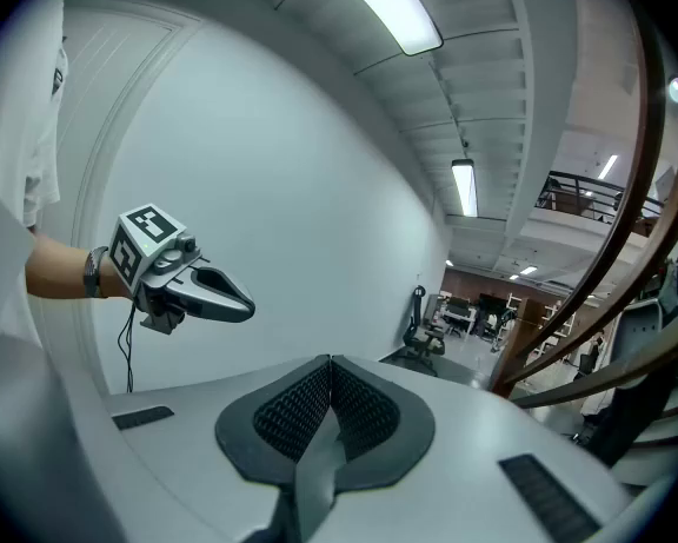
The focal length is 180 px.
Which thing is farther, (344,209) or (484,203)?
(484,203)

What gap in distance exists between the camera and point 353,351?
1.66m

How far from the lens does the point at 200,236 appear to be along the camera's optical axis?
589mm

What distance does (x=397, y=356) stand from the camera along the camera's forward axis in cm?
243.9

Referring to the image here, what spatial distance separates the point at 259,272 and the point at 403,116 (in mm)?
1736

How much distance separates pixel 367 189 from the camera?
1.25 meters

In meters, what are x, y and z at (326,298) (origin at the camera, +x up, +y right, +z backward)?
(-0.186, -0.084, -1.204)

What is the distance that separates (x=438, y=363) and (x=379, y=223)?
2.61m

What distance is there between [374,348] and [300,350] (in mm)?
1150

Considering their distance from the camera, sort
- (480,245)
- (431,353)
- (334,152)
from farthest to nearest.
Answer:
1. (480,245)
2. (431,353)
3. (334,152)

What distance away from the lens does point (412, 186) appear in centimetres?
176.7

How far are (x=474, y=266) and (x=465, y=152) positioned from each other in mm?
5371

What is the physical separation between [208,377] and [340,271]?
1.02 metres

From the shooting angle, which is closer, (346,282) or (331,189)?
(331,189)

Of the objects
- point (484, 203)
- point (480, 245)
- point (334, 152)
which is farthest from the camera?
point (480, 245)

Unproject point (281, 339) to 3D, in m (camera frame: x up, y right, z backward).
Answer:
(-0.416, -0.343, -1.010)

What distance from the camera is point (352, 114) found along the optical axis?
97.0 centimetres

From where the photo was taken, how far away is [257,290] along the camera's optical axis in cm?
83.0

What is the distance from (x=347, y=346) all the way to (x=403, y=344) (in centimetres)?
167.7

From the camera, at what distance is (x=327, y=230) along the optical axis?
107.3 cm

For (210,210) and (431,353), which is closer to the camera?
(210,210)

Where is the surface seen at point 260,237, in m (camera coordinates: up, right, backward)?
(0.161, -0.367, -0.783)

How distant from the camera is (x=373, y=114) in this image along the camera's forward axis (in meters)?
1.11
